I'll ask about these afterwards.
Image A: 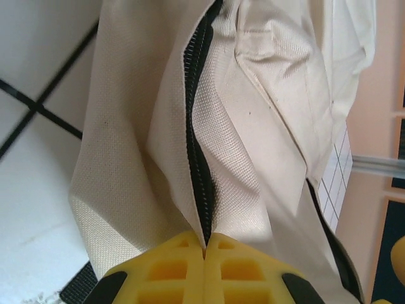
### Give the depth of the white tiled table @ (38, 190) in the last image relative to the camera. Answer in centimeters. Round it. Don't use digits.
Twelve centimetres.

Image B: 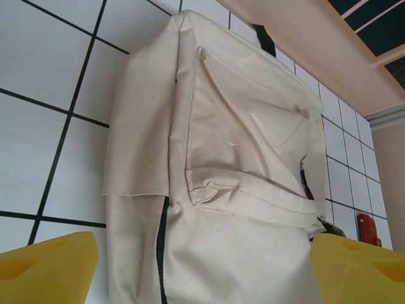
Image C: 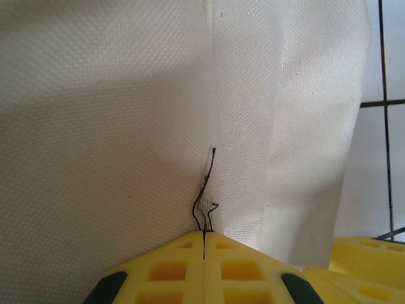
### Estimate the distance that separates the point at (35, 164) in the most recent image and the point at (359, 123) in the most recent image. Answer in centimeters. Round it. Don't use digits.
Nineteen centimetres.

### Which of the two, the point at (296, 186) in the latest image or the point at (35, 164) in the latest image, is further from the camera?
The point at (296, 186) in the latest image.

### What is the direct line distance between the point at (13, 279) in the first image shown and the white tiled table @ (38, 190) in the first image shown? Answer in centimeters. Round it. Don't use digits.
Four centimetres.

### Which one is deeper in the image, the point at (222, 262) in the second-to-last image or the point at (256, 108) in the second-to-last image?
The point at (256, 108) in the second-to-last image.

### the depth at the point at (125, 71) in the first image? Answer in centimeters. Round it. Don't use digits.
Twelve centimetres.

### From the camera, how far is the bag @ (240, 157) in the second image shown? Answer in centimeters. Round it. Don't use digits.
Twenty-eight centimetres.

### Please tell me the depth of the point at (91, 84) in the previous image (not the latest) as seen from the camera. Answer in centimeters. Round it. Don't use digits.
Twenty-six centimetres.

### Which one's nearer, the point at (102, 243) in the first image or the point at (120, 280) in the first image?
The point at (120, 280) in the first image.

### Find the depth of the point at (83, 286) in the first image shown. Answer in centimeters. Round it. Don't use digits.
Fifteen centimetres.

